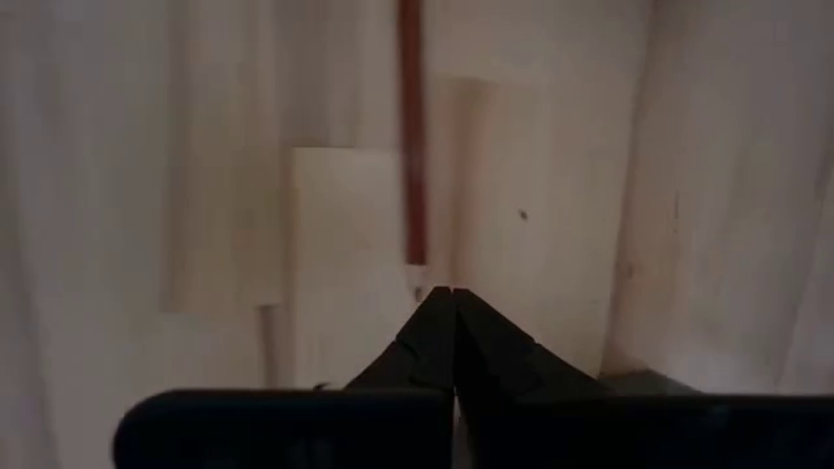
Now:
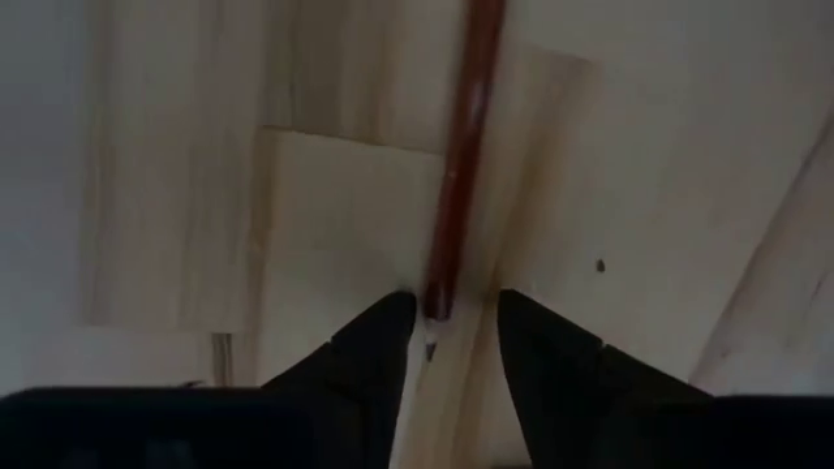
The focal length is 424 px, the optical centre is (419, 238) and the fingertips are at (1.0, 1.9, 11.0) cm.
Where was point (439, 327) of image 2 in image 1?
[421, 272]
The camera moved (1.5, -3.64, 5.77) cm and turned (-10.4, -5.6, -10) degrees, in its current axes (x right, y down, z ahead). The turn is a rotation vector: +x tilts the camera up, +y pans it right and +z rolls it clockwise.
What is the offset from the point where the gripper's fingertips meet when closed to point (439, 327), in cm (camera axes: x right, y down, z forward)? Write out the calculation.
In image 1: (421, 272)
Lens distortion: small
Corrected for the turn = (421, 272) rotated by (10.4, 5.6, 10) degrees = (463, 199)
Shift in y = 199 - 327 = -128 px
Pixels from centre = 199 - 238 = -39 px
Depth = (focal length × move down - pixels from centre × move ahead) / shift = (424 × (-3.64) - (-39) × 5.77) / (-128) = (-1543.36 - (-225.03)) / (-128) = -1318.33 / (-128) = 10.3 cm
Right of the camera = (x - centre x) × depth / focal length = (439 - 419) × 10.3 / 424 = 0.5 cm
Down from the camera = (y - centre y) × depth / focal length = (327 - 238) × 10.3 / 424 = 2.2 cm
Offset = (right, down, depth) - fingertips = (0.5, 2.2, 10.3) - (1.0, 1.9, 11.0) = (-0.5, 0.3, -0.7) cm
Between the fingers? yes
